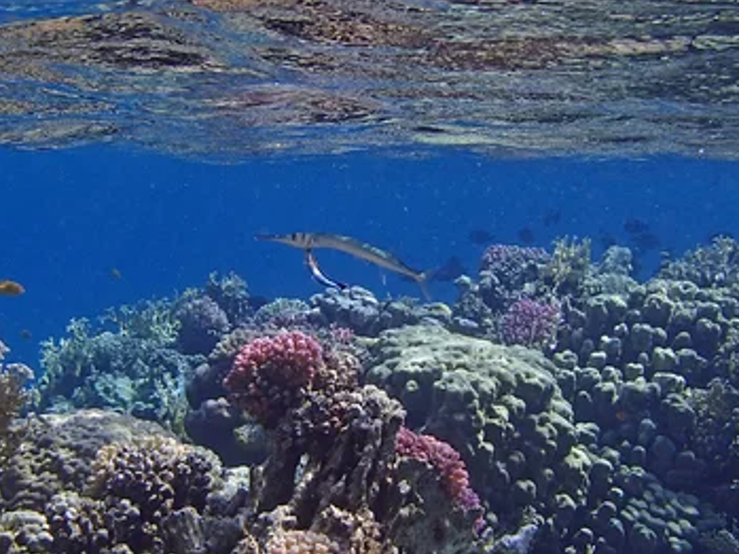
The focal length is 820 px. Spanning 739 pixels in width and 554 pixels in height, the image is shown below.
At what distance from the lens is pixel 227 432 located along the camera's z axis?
12.5m

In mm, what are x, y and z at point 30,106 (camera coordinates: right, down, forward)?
(-9206, -4598, 22336)

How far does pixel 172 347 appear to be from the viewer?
20.5 m

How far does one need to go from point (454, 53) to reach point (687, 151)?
898 inches

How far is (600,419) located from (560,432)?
7.59ft

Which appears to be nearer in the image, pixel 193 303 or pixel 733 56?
pixel 733 56

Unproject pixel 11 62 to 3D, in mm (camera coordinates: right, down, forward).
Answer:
(-7264, -4334, 16744)

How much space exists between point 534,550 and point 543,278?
9.43m

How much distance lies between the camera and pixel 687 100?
21.4 meters

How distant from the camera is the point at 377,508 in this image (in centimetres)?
624

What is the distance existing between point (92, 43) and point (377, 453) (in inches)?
465

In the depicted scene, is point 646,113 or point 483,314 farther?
point 646,113

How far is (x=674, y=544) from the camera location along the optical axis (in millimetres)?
11272

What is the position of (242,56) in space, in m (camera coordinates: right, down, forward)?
(-2.55, -4.39, 16.66)

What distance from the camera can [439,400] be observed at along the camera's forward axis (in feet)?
35.5

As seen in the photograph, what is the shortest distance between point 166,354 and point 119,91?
677 cm

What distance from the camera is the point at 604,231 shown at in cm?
2775

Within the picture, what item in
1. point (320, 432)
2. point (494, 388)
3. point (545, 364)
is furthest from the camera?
point (545, 364)

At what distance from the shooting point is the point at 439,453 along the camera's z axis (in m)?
7.73

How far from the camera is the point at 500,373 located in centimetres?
1157

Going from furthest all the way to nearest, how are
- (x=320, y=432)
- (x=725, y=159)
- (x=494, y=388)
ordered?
(x=725, y=159)
(x=494, y=388)
(x=320, y=432)

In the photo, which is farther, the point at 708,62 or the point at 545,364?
the point at 708,62

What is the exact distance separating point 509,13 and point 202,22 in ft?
16.7
